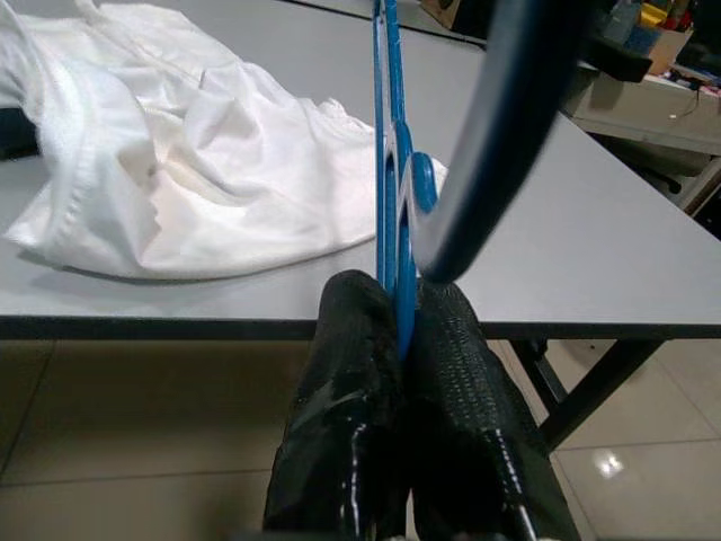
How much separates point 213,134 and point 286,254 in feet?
0.288

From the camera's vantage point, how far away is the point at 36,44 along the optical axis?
9.90 inches

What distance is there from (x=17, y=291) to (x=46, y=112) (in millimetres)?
84

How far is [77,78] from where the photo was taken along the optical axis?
9.22 inches

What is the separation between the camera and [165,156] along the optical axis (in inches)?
10.15

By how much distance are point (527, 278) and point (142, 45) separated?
35.2cm

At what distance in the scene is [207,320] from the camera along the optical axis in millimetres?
229

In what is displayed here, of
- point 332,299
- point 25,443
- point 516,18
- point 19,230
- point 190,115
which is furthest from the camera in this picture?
point 25,443

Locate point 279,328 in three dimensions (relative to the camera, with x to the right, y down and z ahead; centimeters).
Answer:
(-4.3, 3.3, 24.3)

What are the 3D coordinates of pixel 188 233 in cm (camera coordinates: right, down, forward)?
(-8.9, -1.7, 23.7)

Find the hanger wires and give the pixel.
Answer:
[390,168]

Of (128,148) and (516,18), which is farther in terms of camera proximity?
(128,148)

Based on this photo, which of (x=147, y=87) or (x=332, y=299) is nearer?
(x=332, y=299)

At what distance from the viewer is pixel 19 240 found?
0.205m

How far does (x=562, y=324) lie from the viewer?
0.986 feet

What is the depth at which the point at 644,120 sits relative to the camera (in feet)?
3.340

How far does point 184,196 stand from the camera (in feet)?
0.812

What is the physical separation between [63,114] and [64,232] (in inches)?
2.28
